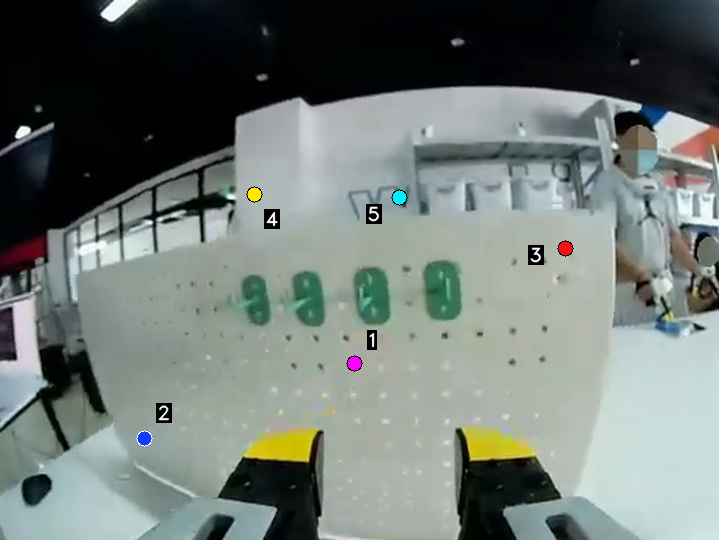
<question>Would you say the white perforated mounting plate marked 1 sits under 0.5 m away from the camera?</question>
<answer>Yes.</answer>
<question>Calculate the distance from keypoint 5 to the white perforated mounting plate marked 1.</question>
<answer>Just about 2.541 m.</answer>
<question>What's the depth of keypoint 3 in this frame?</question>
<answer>0.193 m or so.</answer>
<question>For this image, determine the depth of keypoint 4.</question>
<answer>It's about 2.720 m away.</answer>
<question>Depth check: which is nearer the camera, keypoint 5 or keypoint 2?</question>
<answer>That's keypoint 2.</answer>
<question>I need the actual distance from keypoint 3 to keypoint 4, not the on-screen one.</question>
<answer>2.853 m or so.</answer>
